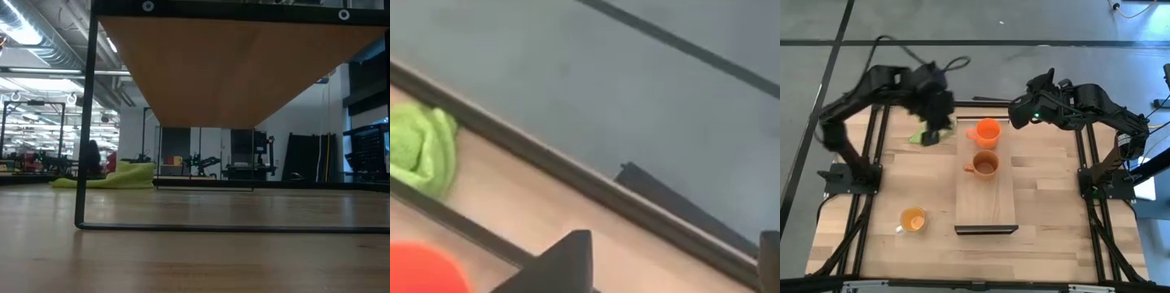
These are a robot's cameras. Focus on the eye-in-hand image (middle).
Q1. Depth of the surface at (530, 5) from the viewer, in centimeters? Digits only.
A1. 216.9

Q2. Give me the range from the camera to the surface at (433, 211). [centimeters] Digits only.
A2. 35.0

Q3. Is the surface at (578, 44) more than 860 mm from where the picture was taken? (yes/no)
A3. yes

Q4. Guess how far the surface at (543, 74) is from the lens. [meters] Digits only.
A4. 1.942

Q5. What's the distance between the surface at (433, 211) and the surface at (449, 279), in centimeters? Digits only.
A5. 9.5

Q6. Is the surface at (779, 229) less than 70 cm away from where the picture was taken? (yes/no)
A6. no

